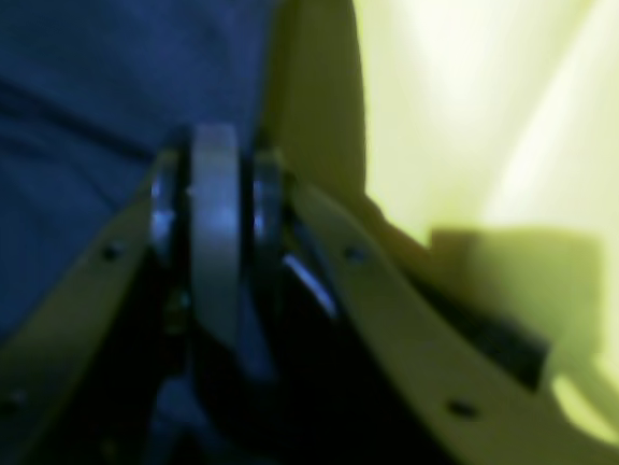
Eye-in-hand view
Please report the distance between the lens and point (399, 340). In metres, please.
around 0.069 m
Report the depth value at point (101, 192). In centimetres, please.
around 16.3 cm
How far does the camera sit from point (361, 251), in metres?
around 0.087 m
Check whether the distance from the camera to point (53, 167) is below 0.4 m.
yes
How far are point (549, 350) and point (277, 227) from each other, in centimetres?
around 11.6 cm
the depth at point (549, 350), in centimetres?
around 18.0 cm
